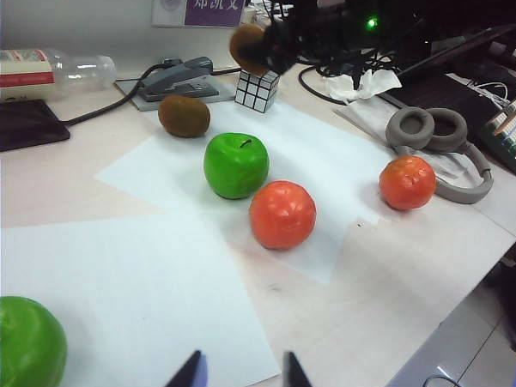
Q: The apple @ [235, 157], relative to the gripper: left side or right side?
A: left
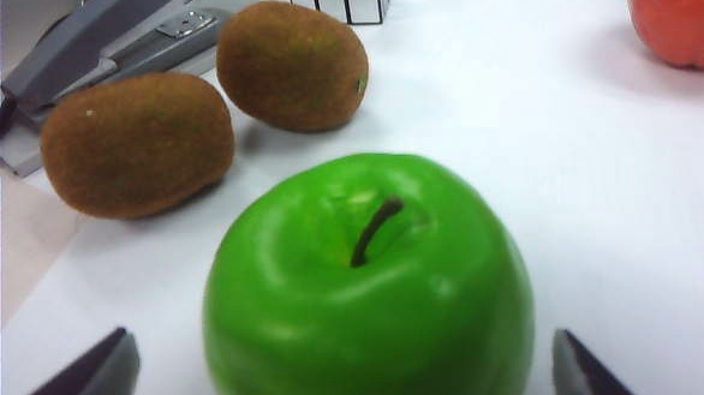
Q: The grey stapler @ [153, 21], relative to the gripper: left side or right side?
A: left
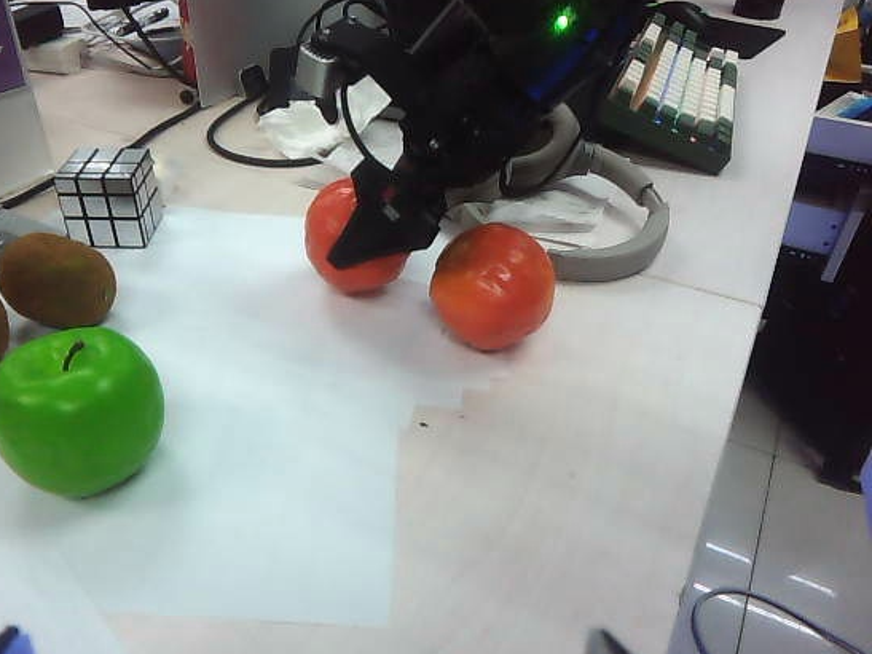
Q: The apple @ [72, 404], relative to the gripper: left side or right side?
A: left
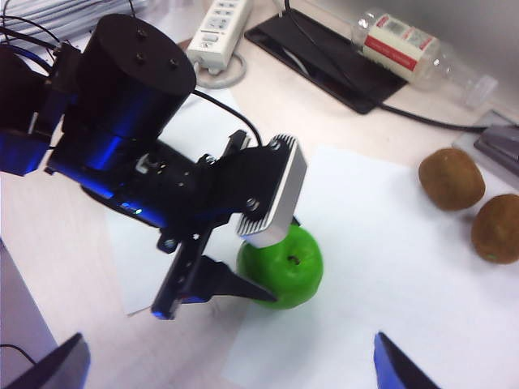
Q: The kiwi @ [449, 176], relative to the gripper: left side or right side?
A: right
